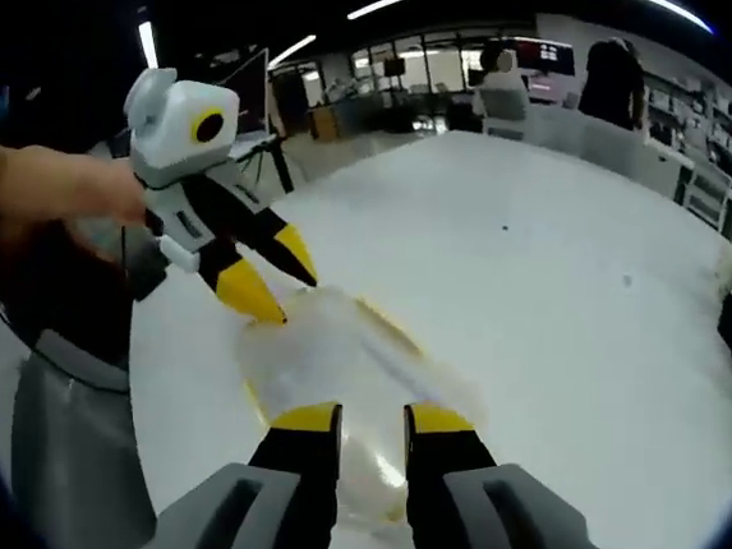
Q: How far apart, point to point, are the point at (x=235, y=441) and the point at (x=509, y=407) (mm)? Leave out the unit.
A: 246
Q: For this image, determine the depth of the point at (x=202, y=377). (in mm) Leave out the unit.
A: 261
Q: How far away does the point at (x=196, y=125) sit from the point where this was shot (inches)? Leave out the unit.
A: 5
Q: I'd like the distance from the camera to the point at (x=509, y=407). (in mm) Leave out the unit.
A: 182
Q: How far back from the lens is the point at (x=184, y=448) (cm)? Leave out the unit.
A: 19
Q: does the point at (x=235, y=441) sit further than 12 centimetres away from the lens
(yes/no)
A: Yes.
